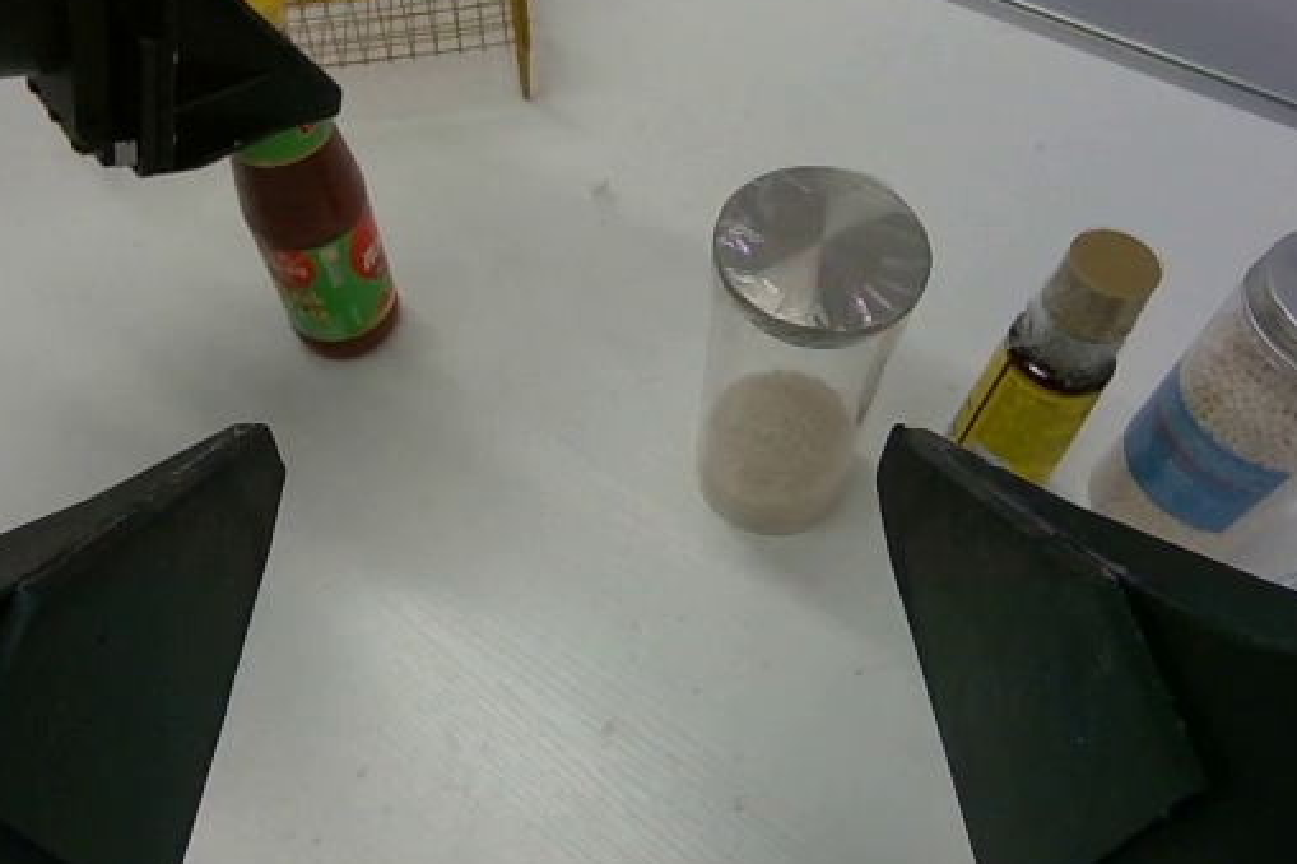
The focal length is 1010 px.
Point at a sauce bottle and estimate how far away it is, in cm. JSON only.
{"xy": [319, 245], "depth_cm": 41.5}
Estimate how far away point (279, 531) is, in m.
0.43
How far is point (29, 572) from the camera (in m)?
0.09
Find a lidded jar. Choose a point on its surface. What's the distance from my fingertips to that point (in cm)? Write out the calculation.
Where the fingertips would meet: pixel (572, 445), depth ≈ 14.9 cm
Lidded jar: pixel (819, 347), depth ≈ 30.7 cm
Forward = object depth − fingertip depth = 30.7 − 14.9 = 15.8 cm
Right of the fingertips ≈ 7.5 cm
Down from the fingertips ≈ -0.8 cm
Total distance = √(forward² + right² + down²) = √(15.8² + 7.5² + (-0.8)²) = 17.5 cm
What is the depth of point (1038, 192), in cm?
52.5
